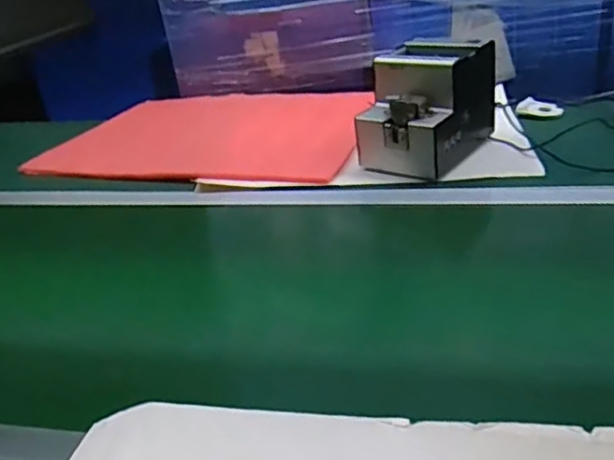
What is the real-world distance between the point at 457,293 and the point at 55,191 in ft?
2.51

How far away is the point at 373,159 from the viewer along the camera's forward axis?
0.87 meters

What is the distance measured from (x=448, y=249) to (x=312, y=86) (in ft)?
1.39

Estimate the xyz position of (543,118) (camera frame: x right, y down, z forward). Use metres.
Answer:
(0.382, -0.181, 1.007)

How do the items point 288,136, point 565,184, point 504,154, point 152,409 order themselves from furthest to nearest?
point 288,136 > point 504,154 > point 565,184 > point 152,409

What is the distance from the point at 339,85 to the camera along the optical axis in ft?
4.00

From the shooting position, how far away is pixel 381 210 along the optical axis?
4.192 feet

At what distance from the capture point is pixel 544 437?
42.8 centimetres

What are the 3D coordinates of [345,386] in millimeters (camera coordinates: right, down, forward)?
(82, 331, 1318)

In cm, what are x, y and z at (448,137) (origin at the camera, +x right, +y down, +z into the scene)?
(19.1, -12.4, 84.1)

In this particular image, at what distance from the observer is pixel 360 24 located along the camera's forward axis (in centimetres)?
116.4

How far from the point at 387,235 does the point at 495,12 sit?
0.46m

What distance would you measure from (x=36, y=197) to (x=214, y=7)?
495mm

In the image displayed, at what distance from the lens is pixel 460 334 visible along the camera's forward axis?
125.0cm

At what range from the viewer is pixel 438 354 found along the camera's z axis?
1266 millimetres

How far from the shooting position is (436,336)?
4.151 ft

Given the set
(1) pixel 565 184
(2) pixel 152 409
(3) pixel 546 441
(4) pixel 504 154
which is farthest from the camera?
(4) pixel 504 154

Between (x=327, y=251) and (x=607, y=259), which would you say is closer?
(x=607, y=259)

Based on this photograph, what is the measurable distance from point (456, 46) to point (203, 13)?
55.3cm

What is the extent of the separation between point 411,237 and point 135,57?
1437 millimetres

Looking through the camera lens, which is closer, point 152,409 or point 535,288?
point 152,409

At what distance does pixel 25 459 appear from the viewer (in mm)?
477

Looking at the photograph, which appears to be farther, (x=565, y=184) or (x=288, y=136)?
(x=288, y=136)
